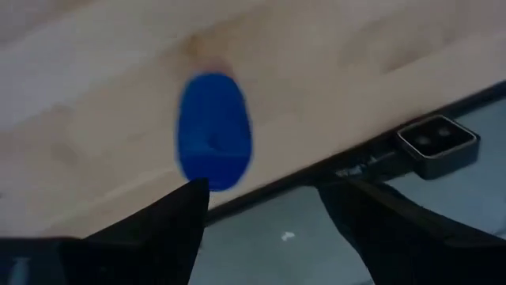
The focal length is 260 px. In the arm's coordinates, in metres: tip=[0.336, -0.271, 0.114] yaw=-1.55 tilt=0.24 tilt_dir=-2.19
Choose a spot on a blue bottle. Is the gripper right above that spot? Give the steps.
Blue bottle: pixel (214, 131)
Spot straight below the gripper: (238, 99)
Offset right in the image ≈ -0.024 m
Offset up in the image ≈ 0.011 m, after correcting for the viewing angle (in raw pixels, the point is below the landing spot)
Image right, in the arm's axes = (cos(yaw), sin(yaw)) = (cos(-1.55), sin(-1.55)) = (0.021, -1.000)
Image up, in the arm's axes = (-sin(yaw), cos(yaw)) = (1.000, 0.021)
Move = offset right × image right + offset up × image up = -0.024 × (0.021, -1.000) + 0.011 × (1.000, 0.021) = (0.010, 0.024) m
Goal = tip + move = (0.336, -0.271) + (0.010, 0.024) = (0.346, -0.247) m
Distance to move = √(0.010² + 0.024²) = 0.026 m
Lined up (within 0.02 m)? 0.026 ≥ 0.02, so no
